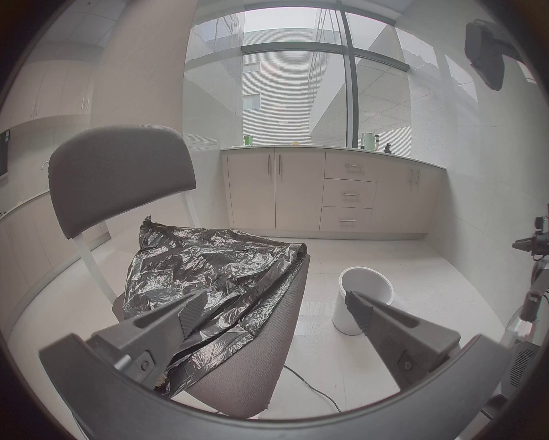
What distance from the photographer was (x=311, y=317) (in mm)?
626

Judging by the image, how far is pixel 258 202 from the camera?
3.958 feet

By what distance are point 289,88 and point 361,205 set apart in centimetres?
146.0

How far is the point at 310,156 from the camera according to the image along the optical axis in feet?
3.350

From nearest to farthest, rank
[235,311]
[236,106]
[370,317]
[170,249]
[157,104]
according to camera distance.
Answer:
1. [370,317]
2. [235,311]
3. [170,249]
4. [157,104]
5. [236,106]

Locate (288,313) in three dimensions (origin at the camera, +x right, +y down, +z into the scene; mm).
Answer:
(24, 155, 221)

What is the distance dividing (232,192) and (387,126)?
6.105 feet

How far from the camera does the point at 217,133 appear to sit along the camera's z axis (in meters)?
0.967

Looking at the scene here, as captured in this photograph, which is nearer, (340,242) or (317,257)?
(317,257)

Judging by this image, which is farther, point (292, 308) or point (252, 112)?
point (252, 112)

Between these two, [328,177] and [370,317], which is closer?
[370,317]

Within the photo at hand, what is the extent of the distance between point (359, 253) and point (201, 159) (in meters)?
1.337

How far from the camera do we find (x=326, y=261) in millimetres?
1026

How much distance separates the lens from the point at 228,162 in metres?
1.100

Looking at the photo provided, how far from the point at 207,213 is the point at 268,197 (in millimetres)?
489

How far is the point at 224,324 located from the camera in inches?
7.16

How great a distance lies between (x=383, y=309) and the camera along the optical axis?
0.059 metres

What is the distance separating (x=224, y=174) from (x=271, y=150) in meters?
0.418

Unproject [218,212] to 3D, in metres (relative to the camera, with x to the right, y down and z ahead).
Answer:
(-0.429, -0.060, 1.103)

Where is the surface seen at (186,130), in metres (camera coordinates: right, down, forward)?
(-0.468, -0.477, 0.641)

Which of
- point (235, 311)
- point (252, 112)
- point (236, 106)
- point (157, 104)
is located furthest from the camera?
point (252, 112)

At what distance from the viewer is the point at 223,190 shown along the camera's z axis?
115.8cm

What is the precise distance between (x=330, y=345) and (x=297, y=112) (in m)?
1.934
